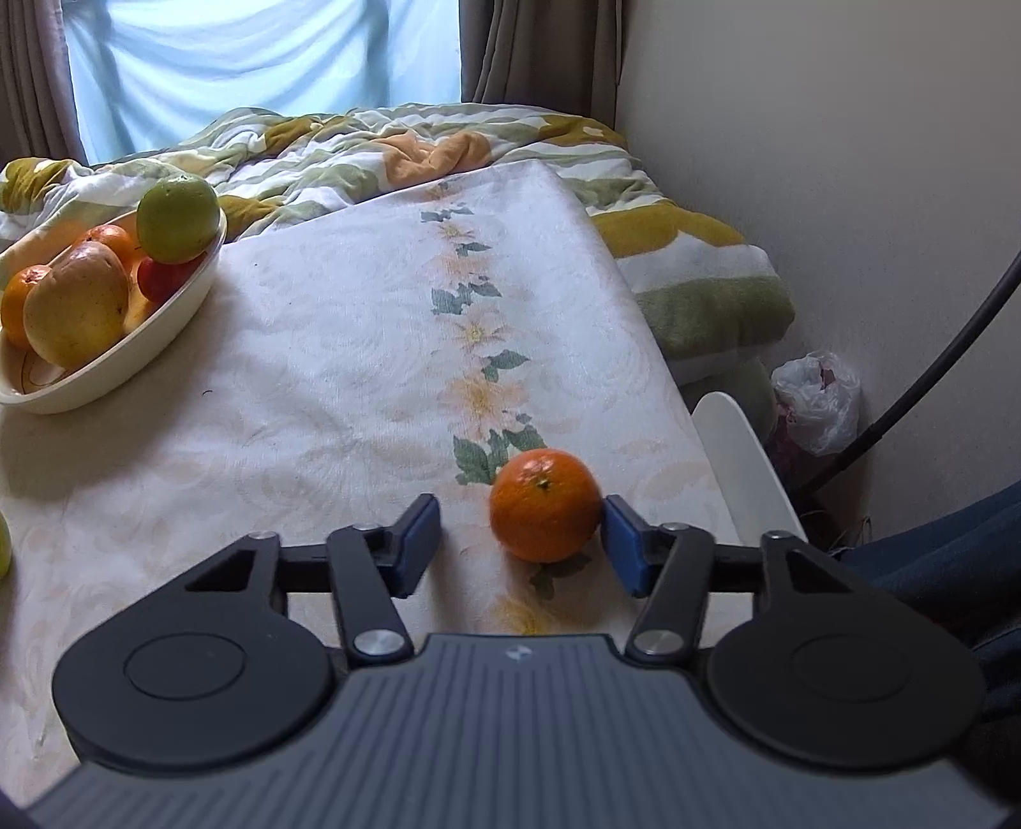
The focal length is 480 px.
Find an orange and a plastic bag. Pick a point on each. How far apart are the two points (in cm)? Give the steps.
Orange: pixel (544, 499), depth: about 13.7 cm
Plastic bag: pixel (817, 387), depth: about 57.5 cm
Offset across the image: about 41.6 cm
Depth offset = 57.5 - 13.7 = 43.8 cm
Distance = sqrt(offset across the image^2 + depth offset^2) = sqrt(41.6^2 + 43.8^2) = 60.4 cm
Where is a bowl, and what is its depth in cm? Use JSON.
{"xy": [129, 355], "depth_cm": 17.1}
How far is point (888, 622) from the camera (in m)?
0.05
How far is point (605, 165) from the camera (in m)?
0.75
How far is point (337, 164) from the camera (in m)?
0.65
